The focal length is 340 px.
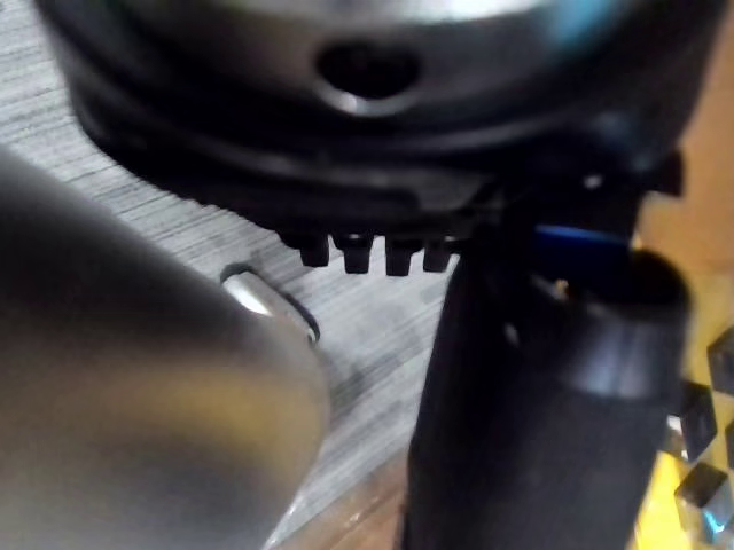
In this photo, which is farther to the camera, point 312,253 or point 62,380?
point 312,253

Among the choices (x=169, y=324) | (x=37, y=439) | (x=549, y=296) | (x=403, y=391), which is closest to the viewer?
(x=549, y=296)

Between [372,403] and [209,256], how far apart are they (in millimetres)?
442

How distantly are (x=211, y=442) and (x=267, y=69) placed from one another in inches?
4.42

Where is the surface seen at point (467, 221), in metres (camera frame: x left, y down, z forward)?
(-0.015, -0.013, 0.060)

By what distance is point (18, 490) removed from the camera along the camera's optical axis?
0.227 ft

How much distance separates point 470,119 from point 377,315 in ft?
2.236

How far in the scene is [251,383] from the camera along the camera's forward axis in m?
0.134

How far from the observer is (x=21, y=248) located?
7.6 cm

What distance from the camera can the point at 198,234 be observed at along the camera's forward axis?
0.568m

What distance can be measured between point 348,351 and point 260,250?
263 millimetres

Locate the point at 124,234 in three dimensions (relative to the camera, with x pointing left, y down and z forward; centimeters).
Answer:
(7.9, -1.9, 10.4)

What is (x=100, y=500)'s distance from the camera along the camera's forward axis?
8.3cm

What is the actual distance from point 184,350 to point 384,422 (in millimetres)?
720

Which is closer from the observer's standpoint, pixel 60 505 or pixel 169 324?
pixel 60 505

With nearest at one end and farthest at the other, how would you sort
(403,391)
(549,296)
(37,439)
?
(549,296), (37,439), (403,391)

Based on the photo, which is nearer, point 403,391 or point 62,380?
point 62,380

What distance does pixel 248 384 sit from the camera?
0.434ft

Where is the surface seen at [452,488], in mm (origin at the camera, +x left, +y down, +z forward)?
(-12, 34, 61)

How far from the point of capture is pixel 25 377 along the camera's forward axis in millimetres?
72

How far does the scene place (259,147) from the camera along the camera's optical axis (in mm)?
46

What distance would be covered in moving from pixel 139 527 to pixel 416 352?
0.704m

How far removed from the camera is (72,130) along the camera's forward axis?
492 mm
